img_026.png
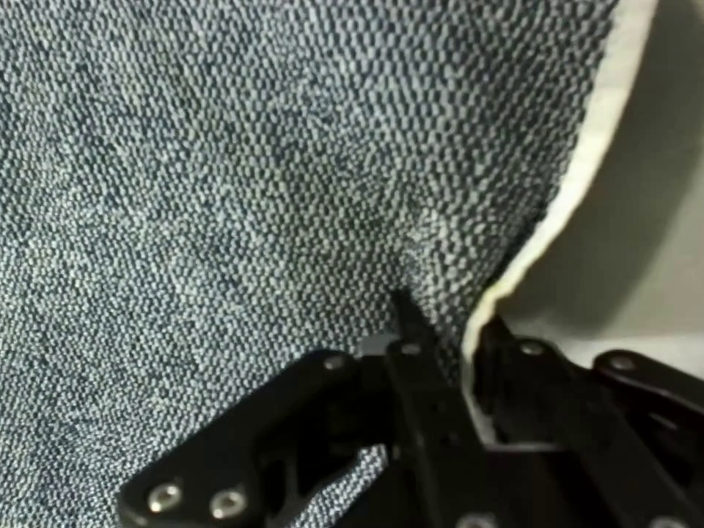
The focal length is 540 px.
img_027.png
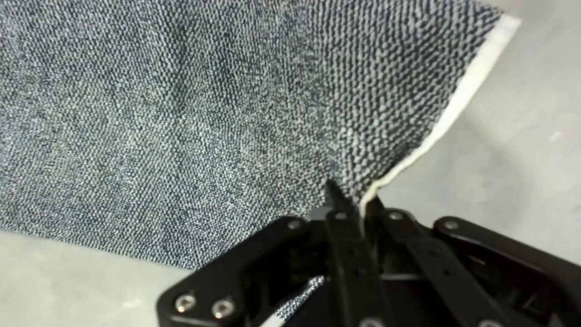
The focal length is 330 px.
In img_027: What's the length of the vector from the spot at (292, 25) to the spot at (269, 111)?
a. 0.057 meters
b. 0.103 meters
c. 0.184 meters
a
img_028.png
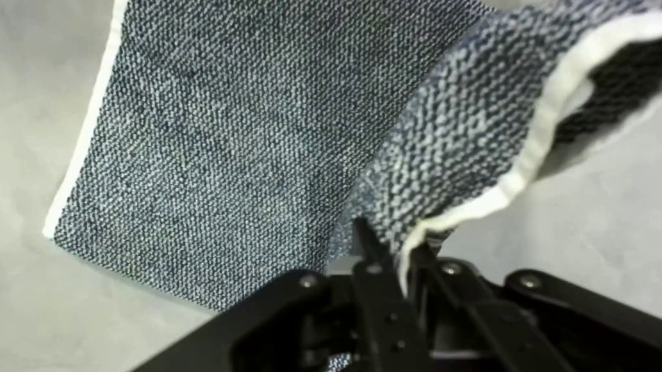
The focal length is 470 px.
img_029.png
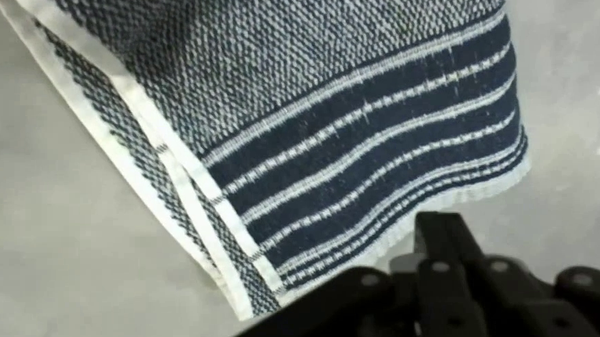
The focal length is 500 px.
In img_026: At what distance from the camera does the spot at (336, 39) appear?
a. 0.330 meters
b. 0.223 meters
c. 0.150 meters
c
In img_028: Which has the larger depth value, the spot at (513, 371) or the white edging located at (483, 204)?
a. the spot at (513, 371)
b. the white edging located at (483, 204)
b
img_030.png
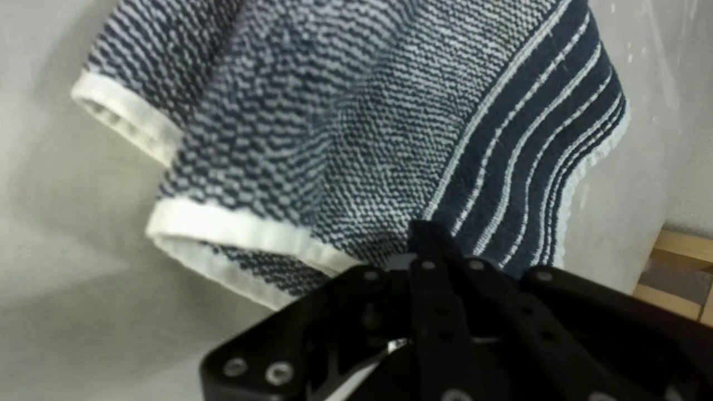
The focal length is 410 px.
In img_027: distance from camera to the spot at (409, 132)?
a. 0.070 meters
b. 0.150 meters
b
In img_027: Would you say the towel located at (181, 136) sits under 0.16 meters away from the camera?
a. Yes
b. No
b
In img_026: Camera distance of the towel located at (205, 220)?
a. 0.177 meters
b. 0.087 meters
a
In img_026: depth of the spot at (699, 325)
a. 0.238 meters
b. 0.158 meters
b
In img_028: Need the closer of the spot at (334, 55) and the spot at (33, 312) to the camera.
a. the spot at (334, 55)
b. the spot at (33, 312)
a
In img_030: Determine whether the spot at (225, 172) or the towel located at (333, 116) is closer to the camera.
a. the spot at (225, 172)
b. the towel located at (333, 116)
a
